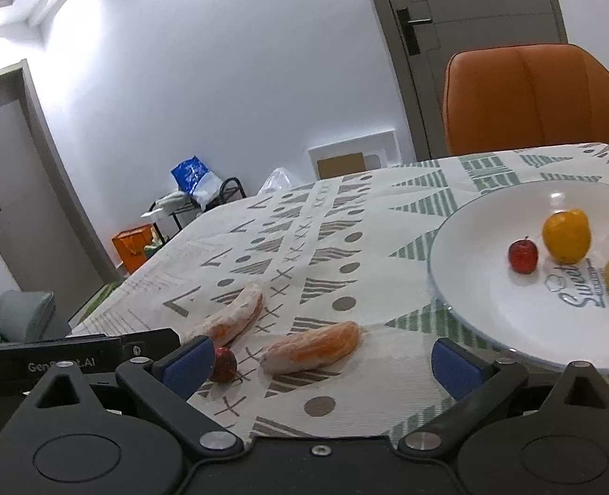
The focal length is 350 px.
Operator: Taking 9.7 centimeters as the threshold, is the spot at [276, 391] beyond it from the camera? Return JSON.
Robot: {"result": true}
